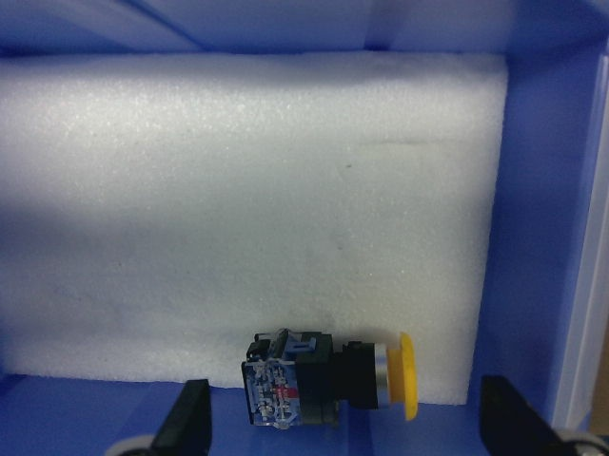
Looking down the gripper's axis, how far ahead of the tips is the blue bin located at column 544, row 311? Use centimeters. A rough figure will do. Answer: 2 cm.
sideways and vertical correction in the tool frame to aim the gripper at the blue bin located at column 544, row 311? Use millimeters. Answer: Right: 84 mm and up: 22 mm.
